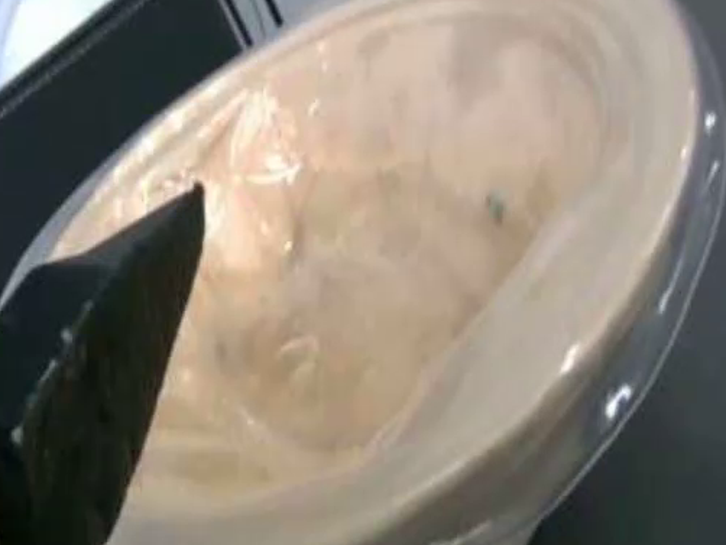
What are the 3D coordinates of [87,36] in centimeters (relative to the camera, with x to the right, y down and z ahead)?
(-16.3, -10.6, 42.7)

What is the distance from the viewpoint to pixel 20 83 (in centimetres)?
41.5

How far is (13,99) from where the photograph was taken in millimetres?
414

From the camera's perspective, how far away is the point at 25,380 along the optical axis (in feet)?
0.27

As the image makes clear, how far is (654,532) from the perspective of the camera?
0.14 m

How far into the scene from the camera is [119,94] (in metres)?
0.44

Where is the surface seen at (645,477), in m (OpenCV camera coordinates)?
(0.062, 0.034, 0.151)

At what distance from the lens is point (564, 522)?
6.14 inches

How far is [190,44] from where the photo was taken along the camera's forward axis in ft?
1.49

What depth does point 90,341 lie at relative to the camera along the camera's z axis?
9.2 cm

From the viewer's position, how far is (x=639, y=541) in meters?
0.14
